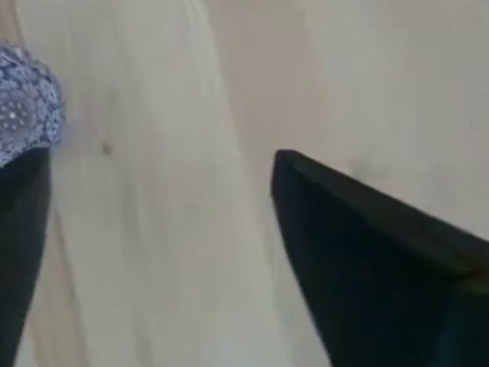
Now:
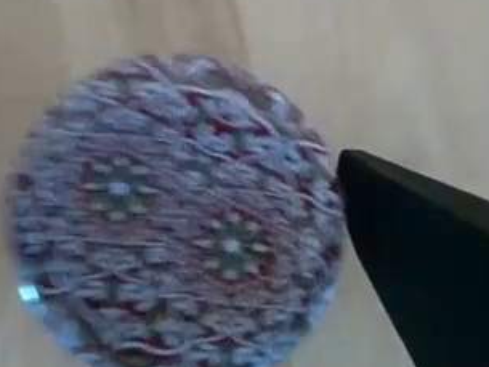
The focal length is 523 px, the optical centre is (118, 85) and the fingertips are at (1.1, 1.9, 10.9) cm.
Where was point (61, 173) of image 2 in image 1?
out of view
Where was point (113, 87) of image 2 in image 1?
out of view
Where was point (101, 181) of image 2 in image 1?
out of view
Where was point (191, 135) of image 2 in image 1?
out of view
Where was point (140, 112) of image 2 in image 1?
out of view
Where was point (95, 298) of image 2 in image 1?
out of view
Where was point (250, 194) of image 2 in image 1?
[15, 92]
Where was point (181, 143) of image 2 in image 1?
out of view
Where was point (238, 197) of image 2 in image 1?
[11, 95]
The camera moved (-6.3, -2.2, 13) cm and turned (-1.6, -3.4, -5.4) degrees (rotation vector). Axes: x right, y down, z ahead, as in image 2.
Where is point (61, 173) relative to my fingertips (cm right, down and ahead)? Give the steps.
Same point in image 1: out of view, so can't triangulate
Depth ≈ 9.9 cm
Right of the camera = (x - centre x) * depth / focal length = (61 - 118) * 9.9 / 523 = -1.1 cm
Down from the camera = (y - centre y) * depth / focal length = (173 - 85) * 9.9 / 523 = 1.7 cm
Offset = (right, down, depth) - fingertips = (-1.1, 1.7, 9.9) - (1.1, 1.9, 10.9) = (-2.2, -0.2, -1.0) cm
Between the fingers? maybe
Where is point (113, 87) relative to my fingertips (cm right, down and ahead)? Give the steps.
Same point in image 1: out of view, so can't triangulate
Depth ≈ 10.0 cm
Right of the camera = (x - centre x) * depth / focal length = (113 - 118) * 10.0 / 523 = -0.1 cm
Down from the camera = (y - centre y) * depth / focal length = (87 - 85) * 10.0 / 523 = 0.0 cm
Offset = (right, down, depth) - fingertips = (-0.1, 0.0, 10.0) - (1.1, 1.9, 10.9) = (-1.2, -1.9, -0.9) cm
Between the fingers? no
